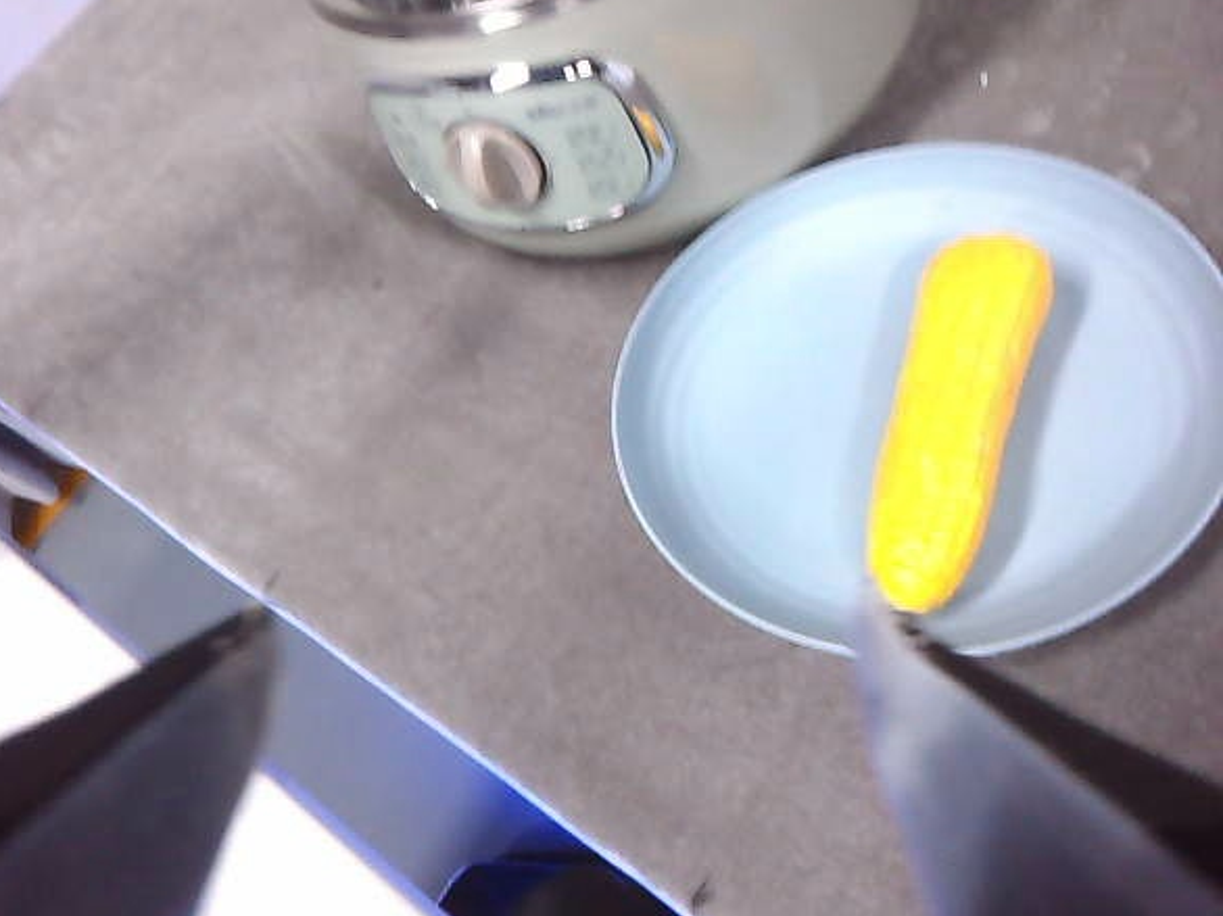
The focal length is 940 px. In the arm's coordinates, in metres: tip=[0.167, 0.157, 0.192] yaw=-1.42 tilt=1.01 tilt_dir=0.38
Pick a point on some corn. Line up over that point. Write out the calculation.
Corn: pixel (963, 418)
Going straight down, the gripper lands at: (769, 868)
Offset right in the image: about 0.078 m
Offset up in the image: about 0.115 m
Image right, in the arm's axes = (cos(yaw), sin(yaw)) = (cos(-1.42), sin(-1.42)) = (0.150, -0.989)
Image up, in the arm's axes = (-sin(yaw), cos(yaw)) = (0.989, 0.150)
Move = offset right * image right + offset up * image up = 0.078 * (0.150, -0.989) + 0.115 * (0.989, 0.150) = (0.125, -0.060) m
New position = tip + move = (0.167, 0.157) + (0.125, -0.060) = (0.292, 0.097) m
Distance to move = sqrt(0.125^2 + (-0.060)^2) = 0.139 m
Lined up to begin with (within 0.02 m)? 0.139 >= 0.02, so no
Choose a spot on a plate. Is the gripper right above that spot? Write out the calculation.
Plate: pixel (744, 410)
Going straight down, the gripper lands at: (769, 868)
Offset right in the image: about 0.010 m, ignoring height (the point only appears left of the landing spot because of the viewpoint)
Offset up in the image: about 0.157 m
Image right, in the arm's axes = (cos(yaw), sin(yaw)) = (cos(-1.42), sin(-1.42)) = (0.150, -0.989)
Image up, in the arm's axes = (-sin(yaw), cos(yaw)) = (0.989, 0.150)
Move = offset right * image right + offset up * image up = 0.010 * (0.150, -0.989) + 0.157 * (0.989, 0.150) = (0.157, 0.014) m
New position = tip + move = (0.167, 0.157) + (0.157, 0.014) = (0.324, 0.171) m
Distance to move = sqrt(0.157^2 + 0.014^2) = 0.158 m
Lined up (within 0.02 m)? 0.158 >= 0.02, so no
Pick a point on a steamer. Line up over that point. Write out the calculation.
Steamer: pixel (723, 55)
Going straight down, the gripper lands at: (769, 868)
Offset right in the image: about 0.025 m, ignoring height (the point only appears left of the landing spot because of the viewpoint)
Offset up in the image: about 0.240 m
Image right, in the arm's axes = (cos(yaw), sin(yaw)) = (cos(-1.42), sin(-1.42)) = (0.150, -0.989)
Image up, in the arm's axes = (-sin(yaw), cos(yaw)) = (0.989, 0.150)
Move = offset right * image right + offset up * image up = 0.025 * (0.150, -0.989) + 0.240 * (0.989, 0.150) = (0.241, 0.011) m
New position = tip + move = (0.167, 0.157) + (0.241, 0.011) = (0.408, 0.168) m
Distance to move = sqrt(0.241^2 + 0.011^2) = 0.241 m
Lined up to begin with (within 0.02 m)? 0.241 >= 0.02, so no
